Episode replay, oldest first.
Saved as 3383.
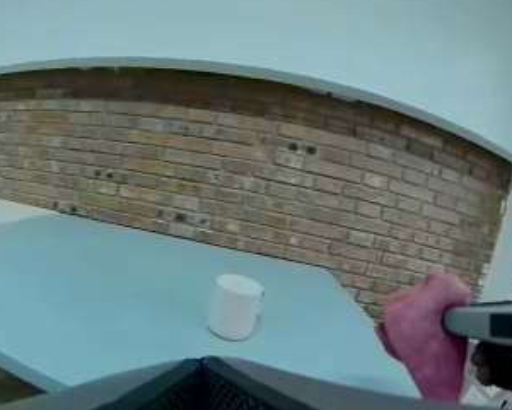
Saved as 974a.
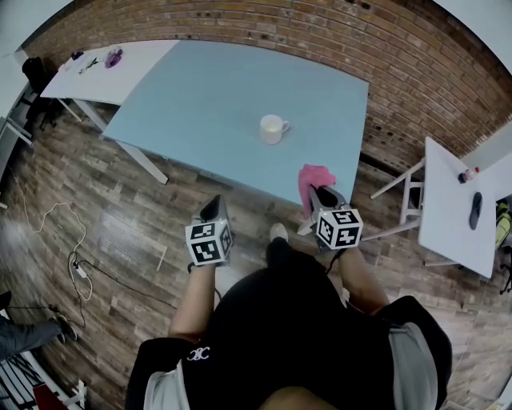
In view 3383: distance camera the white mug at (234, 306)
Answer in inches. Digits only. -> 14.8
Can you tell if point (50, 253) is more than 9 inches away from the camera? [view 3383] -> yep
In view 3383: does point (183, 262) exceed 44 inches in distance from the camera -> nope
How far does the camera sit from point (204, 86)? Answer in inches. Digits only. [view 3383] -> 35.1
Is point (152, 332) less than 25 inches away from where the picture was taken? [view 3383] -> yep
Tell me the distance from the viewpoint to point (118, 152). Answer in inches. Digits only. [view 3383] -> 35.0
